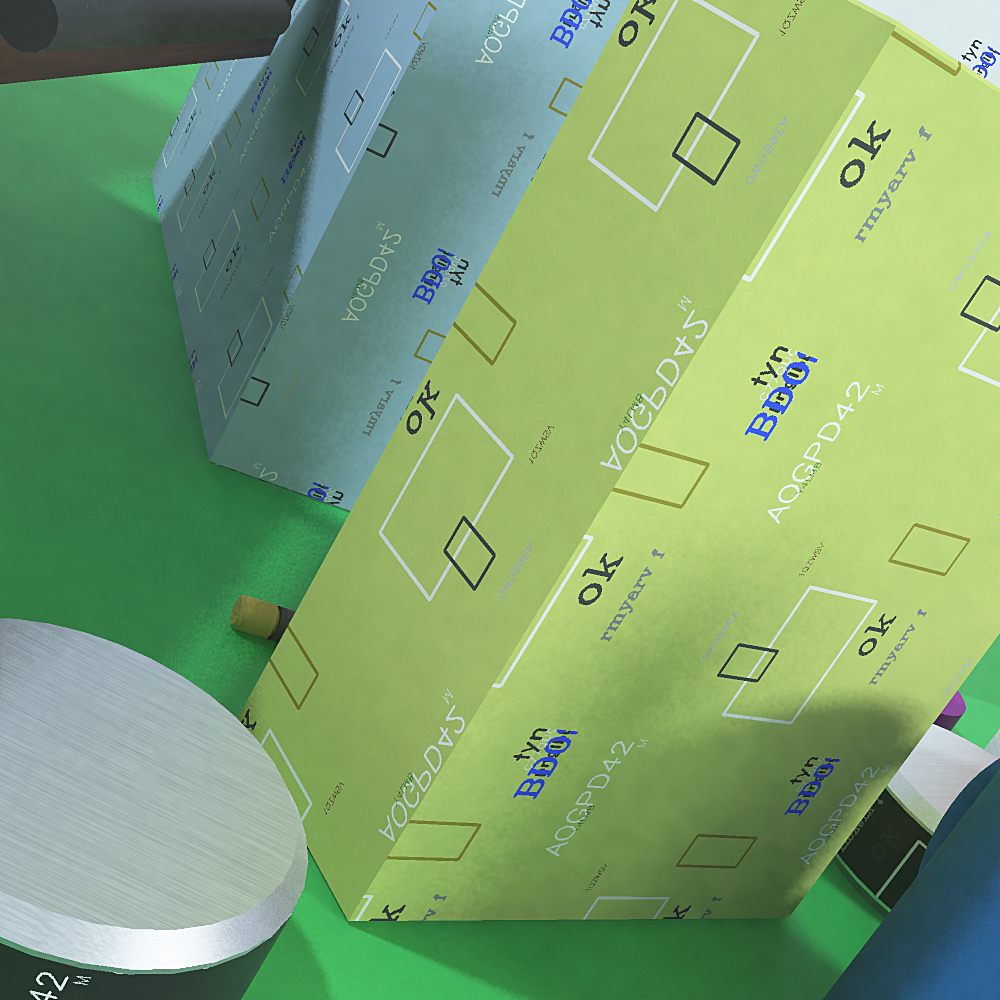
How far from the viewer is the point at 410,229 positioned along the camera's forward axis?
0.449 meters

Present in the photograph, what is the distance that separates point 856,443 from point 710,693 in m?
0.064

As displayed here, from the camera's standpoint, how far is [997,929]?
1.010 feet

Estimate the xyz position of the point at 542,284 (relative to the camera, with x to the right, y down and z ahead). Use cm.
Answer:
(0.8, -4.2, 30.0)

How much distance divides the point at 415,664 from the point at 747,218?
4.38 inches

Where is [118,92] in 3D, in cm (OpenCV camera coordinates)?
(-20.5, -21.9, 82.1)

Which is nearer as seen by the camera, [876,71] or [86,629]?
[876,71]

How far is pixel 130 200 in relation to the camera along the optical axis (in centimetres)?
66.3

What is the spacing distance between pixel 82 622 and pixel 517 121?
0.192 meters

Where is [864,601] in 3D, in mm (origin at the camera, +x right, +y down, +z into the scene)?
(80, 22, 336)

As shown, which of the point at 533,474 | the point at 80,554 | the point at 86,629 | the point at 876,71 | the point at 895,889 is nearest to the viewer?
the point at 876,71

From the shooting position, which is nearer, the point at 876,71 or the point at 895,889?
the point at 876,71

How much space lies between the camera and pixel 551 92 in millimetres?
440

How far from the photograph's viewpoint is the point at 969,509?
33.6 centimetres

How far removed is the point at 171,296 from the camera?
1.915ft

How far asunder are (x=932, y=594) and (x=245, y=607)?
0.168 m

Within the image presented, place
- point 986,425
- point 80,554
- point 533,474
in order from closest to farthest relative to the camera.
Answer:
point 533,474 → point 986,425 → point 80,554

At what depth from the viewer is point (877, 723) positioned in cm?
36.9

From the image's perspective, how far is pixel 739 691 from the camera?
332 millimetres

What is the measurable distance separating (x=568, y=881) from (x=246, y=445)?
7.43 inches

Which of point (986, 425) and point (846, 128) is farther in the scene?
point (986, 425)

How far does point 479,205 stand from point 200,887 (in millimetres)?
260

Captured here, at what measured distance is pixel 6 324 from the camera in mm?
483
